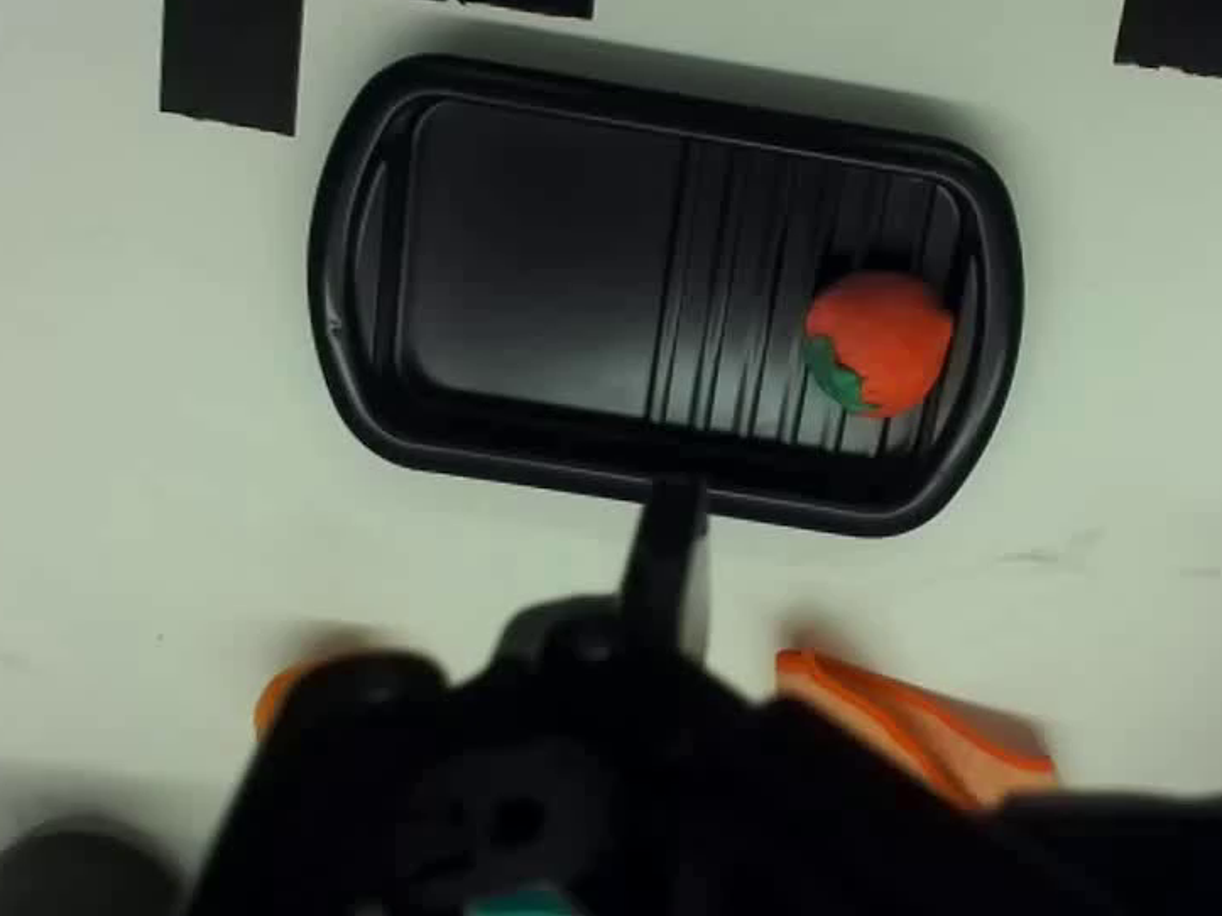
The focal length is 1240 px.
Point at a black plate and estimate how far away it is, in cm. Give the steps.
Position in the image: (580, 239)
Edge pixels: (310, 242), (1012, 359)
Apparent size = √((1012 − 310)² + (359 − 242)²) = 712 px
True size ≈ 25.6 cm
Distance from the camera = focal length × true size / apparent size = 1240 × 25.6 / 712 = 44.6 cm
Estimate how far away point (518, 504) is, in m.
0.505
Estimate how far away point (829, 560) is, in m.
0.508
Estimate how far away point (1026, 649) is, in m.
0.519
